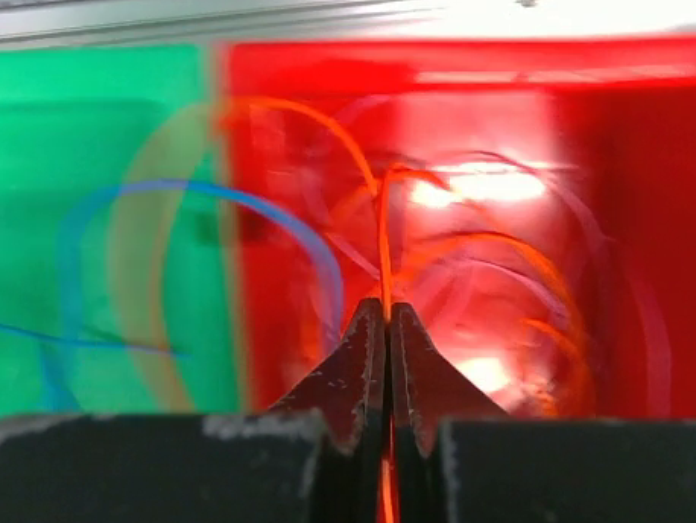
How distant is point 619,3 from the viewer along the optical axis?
8.12 inches

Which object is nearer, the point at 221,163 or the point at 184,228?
the point at 221,163

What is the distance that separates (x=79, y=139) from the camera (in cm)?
18.7

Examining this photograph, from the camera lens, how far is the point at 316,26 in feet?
0.685

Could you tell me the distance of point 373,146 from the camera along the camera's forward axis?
18.9 centimetres

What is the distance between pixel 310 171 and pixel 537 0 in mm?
106

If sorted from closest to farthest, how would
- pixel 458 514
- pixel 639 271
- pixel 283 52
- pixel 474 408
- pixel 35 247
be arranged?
1. pixel 458 514
2. pixel 474 408
3. pixel 283 52
4. pixel 639 271
5. pixel 35 247

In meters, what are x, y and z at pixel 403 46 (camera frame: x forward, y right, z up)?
(0.108, 0.010, 0.040)

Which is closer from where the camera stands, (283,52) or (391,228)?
(283,52)

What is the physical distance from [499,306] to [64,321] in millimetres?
145

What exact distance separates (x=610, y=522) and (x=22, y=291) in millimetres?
208

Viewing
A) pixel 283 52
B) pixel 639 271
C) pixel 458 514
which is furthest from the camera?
pixel 639 271

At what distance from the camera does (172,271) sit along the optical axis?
19.8cm

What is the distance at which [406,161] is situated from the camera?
0.191 metres

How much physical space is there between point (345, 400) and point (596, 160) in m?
0.140

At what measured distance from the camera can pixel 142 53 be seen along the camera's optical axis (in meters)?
0.109

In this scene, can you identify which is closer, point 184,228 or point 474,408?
point 474,408

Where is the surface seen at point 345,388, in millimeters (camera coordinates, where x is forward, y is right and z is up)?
(93, 0, -20)

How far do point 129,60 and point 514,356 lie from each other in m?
0.154

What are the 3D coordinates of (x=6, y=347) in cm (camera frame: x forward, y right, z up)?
(20.6, -11.3, -2.8)

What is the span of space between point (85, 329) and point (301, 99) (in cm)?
13.3

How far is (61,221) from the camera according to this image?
0.639ft

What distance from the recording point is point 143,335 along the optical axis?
0.205 m
